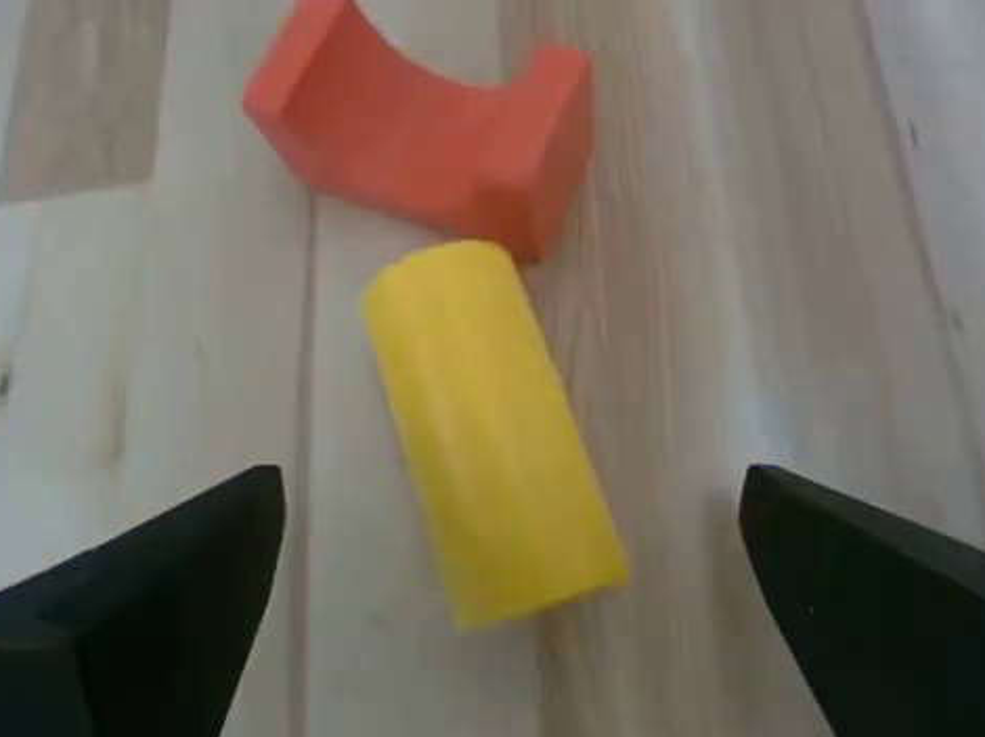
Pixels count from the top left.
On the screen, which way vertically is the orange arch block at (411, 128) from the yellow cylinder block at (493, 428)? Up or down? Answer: up
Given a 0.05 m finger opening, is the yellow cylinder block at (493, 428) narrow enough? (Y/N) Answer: Y
